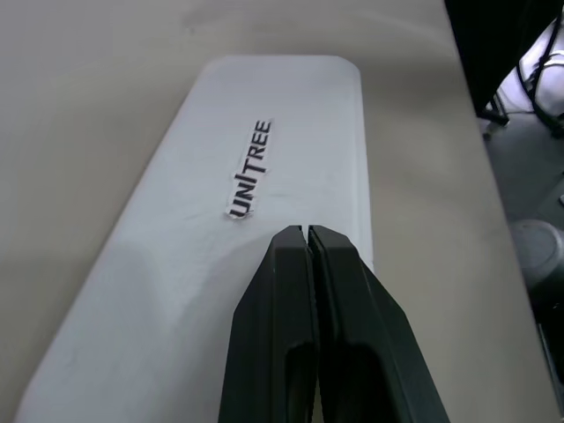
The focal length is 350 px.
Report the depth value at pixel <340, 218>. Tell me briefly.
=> Pixel <340, 218> sits about 4.4 inches away.
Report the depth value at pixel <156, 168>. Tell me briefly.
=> Pixel <156, 168> sits about 5.1 inches away.
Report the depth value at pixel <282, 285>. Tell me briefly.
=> Pixel <282, 285> sits about 2.6 inches away.
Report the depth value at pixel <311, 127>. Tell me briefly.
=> Pixel <311, 127> sits about 5.4 inches away.
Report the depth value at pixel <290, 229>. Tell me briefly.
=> Pixel <290, 229> sits about 3.4 inches away.
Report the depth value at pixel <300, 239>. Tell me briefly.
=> Pixel <300, 239> sits about 3.2 inches away.
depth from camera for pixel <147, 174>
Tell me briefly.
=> Roughly 5.0 inches.
